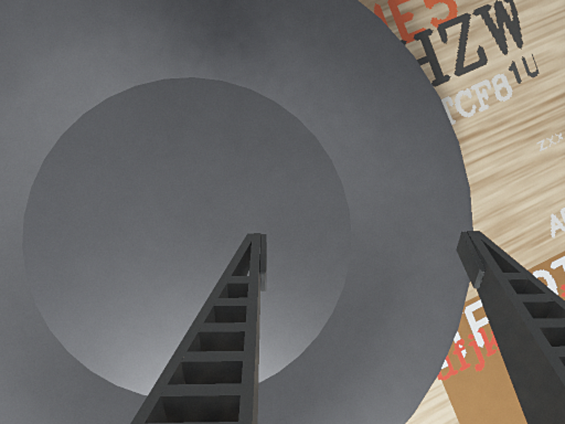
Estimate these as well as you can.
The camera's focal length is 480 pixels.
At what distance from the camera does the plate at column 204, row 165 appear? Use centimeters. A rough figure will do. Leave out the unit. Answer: 23
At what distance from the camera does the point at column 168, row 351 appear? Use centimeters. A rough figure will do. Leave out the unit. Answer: 23
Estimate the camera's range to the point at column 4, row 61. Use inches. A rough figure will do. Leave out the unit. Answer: 8
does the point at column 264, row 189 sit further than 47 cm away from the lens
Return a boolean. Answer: false
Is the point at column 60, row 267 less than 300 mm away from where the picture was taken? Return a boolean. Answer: true
